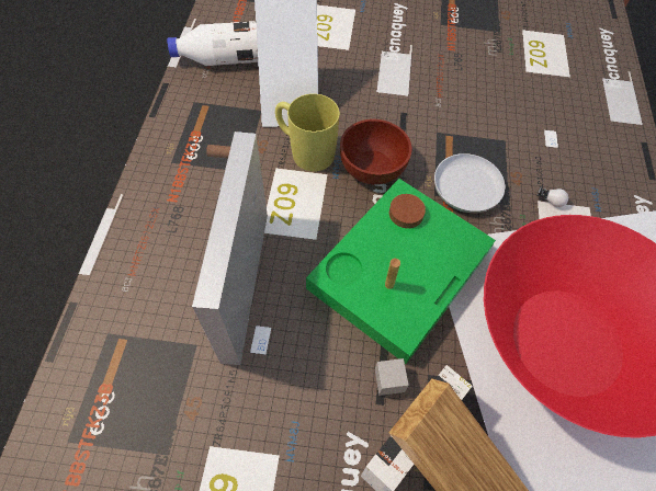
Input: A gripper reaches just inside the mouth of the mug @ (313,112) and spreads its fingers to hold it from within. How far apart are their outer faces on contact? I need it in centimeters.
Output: 7
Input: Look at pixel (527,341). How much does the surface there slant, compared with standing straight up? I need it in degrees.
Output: 90
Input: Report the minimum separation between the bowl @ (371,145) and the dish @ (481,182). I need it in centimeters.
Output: 4
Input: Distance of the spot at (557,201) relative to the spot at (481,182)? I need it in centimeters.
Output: 11
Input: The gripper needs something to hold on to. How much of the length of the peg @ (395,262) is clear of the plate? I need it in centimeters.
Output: 6
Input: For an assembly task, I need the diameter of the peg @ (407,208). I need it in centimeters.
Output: 5
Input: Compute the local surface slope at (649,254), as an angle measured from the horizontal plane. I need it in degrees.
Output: 61
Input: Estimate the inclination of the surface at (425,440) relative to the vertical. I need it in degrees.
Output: 54
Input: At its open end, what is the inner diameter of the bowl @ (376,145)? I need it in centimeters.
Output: 9
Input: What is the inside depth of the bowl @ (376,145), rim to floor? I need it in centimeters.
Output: 5
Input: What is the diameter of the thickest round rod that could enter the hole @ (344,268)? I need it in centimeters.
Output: 5
